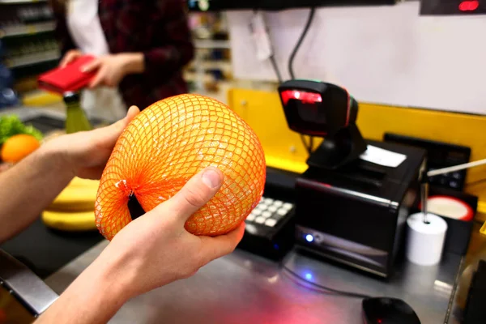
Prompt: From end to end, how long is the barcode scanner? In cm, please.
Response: 14.3

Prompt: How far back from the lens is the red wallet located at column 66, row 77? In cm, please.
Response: 112.1

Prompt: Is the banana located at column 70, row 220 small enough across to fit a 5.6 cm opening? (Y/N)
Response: Y

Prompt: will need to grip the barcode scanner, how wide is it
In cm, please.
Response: 8.7

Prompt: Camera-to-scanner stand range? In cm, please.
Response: 76.0

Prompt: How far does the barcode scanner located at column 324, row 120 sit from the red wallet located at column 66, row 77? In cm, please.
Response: 66.5

